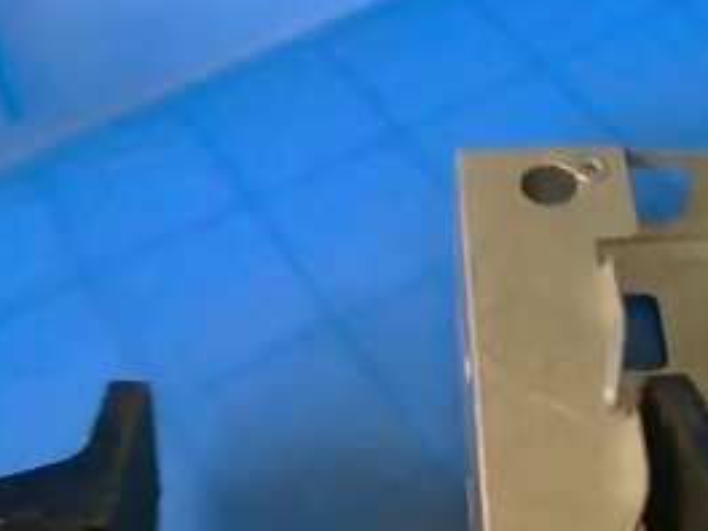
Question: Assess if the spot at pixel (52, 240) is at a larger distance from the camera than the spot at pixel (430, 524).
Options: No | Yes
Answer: Yes

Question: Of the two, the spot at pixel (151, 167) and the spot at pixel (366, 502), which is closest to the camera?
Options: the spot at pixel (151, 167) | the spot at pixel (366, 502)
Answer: the spot at pixel (366, 502)

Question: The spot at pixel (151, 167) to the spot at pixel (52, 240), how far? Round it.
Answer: 3 centimeters

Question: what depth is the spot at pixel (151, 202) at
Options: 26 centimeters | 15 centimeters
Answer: 26 centimeters

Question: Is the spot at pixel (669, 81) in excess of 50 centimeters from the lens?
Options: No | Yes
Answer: No

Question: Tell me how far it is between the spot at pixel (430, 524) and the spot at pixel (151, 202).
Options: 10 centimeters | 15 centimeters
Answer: 10 centimeters

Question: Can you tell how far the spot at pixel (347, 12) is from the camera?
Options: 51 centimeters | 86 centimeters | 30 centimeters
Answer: 30 centimeters

